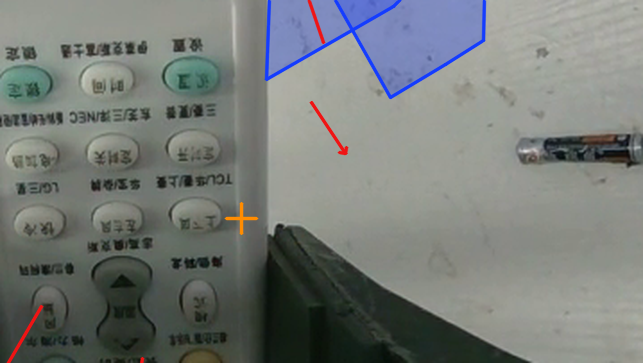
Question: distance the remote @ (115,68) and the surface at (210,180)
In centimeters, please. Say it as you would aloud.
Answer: Two centimetres.

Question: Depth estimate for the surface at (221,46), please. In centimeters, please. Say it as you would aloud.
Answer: Eleven centimetres.

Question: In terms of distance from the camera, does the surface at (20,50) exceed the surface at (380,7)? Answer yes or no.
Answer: No.

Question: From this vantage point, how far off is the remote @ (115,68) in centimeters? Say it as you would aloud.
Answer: Eleven centimetres.

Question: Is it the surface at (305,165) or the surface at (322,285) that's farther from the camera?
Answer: The surface at (305,165).

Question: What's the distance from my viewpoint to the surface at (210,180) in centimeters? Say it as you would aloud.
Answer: Twelve centimetres.

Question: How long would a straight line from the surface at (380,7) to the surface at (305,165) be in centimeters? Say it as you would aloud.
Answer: Eight centimetres.

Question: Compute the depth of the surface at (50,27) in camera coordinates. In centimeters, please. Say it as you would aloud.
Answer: Eleven centimetres.

